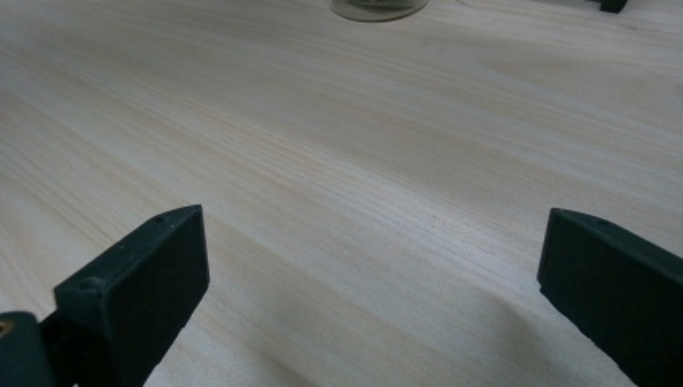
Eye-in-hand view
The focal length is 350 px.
Prompt: nearer the camera? the spot at 58,170 or the spot at 298,336
Response: the spot at 298,336

Prompt: Tell me the distance from the viewpoint to the spot at 508,310. I need it in centimetres.
Response: 10.8 cm

Prompt: Please compute the straight-line distance between the spot at 58,170 and the spot at 55,68. I need it in centimetres.
Response: 9.7 cm

Prompt: Quick check: how far is the spot at 488,183 from the spot at 298,336? I need it in centimetres.
Response: 9.0 cm

Prompt: Using depth, how far is the spot at 575,257 from the spot at 508,310? I need it in centimetres.
Response: 3.8 cm

Prompt: Tell me how far into the scene the spot at 55,68 sits, measured from the camera. I need it in centimetres.
Response: 21.7 cm

Prompt: Need depth of the spot at 488,183 from the camera. I need it in centimetres.
Response: 13.6 cm

